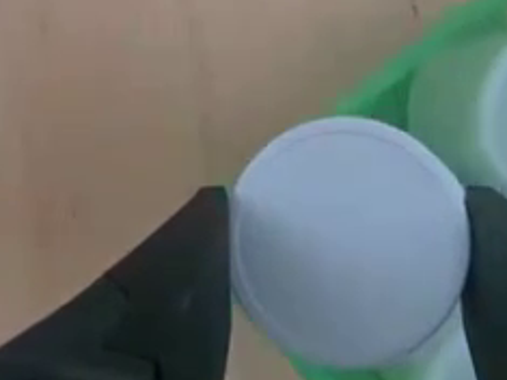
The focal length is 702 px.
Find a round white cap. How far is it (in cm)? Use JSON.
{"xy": [350, 242], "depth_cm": 9.7}
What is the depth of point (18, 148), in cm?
18.9
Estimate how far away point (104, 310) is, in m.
0.067
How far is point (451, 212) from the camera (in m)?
0.096
